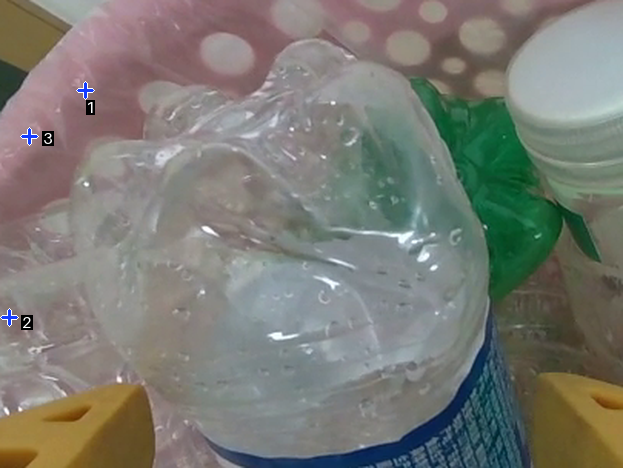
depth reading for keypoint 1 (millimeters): 168
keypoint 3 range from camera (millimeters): 158
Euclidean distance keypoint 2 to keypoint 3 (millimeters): 48
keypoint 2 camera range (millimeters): 160
